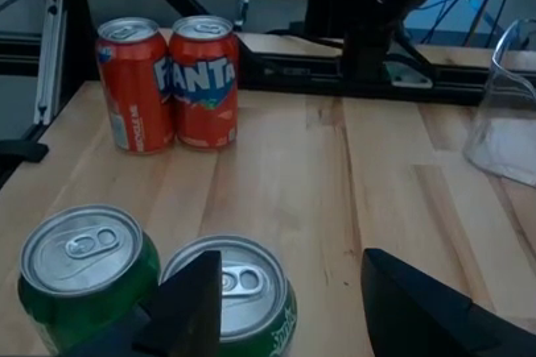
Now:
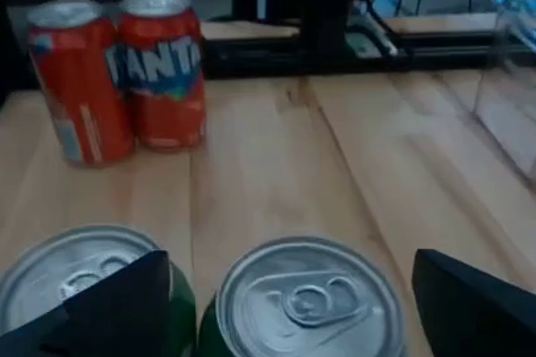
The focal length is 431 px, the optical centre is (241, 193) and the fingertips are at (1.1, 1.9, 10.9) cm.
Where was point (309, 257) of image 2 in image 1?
[236, 251]
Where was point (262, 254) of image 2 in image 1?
[205, 245]
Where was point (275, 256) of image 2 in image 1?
[214, 247]
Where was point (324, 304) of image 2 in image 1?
[234, 283]
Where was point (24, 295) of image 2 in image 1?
[45, 246]
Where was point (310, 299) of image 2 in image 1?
[227, 279]
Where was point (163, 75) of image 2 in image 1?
[200, 88]
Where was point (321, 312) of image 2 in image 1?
[229, 288]
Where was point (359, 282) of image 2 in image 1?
[264, 272]
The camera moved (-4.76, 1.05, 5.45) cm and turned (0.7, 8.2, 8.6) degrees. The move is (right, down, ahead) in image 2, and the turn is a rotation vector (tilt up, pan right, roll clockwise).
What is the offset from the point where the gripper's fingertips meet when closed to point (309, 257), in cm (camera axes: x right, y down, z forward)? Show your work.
Same point in image 1: (236, 251)
Lens distortion: small
Without the rotation = (236, 251) rotated by (-0.7, -8.2, -8.6) degrees = (183, 262)
Shift in x = 183 - 309 = -126 px
Pixels from centre = 183 - 241 = -58 px
Depth = (focal length * move right - pixels from centre * move ahead) / shift = (431 * (-4.76) - (-58) * 5.45) / (-126) = (-2051.56 - (-316.1)) / (-126) = -1735.46 / (-126) = 13.8 cm
Right of the camera = (x - centre x) * depth / focal length = (309 - 241) * 13.8 / 431 = 2.2 cm
Down from the camera = (y - centre y) * depth / focal length = (257 - 193) * 13.8 / 431 = 2.0 cm
From the fingertips = (right, down, depth) - fingertips = (2.2, 2.0, 13.8) - (1.1, 1.9, 10.9) = (1.1, 0.1, 2.9) cm
Would the fingertips close on that exact spot? no
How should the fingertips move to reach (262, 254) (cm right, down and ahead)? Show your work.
Same point in image 1: (205, 245)
Lens distortion: small
Without the rotation = (205, 245) rotated by (-0.7, -8.2, -8.6) degrees = (151, 261)
Shift in x = 151 - 262 = -111 px
Pixels from centre = 151 - 241 = -90 px
Depth = (focal length * move right - pixels from centre * move ahead) / shift = (431 * (-4.76) - (-90) * 5.45) / (-111) = (-2051.56 - (-490.5)) / (-111) = -1561.06 / (-111) = 14.1 cm
Right of the camera = (x - centre x) * depth / focal length = (262 - 241) * 14.1 / 431 = 0.7 cm
Down from the camera = (y - centre y) * depth / focal length = (254 - 193) * 14.1 / 431 = 2.0 cm
From the fingertips = (right, down, depth) - fingertips = (0.7, 2.0, 14.1) - (1.1, 1.9, 10.9) = (-0.4, 0.1, 3.2) cm
Would the fingertips close on that exact spot? no
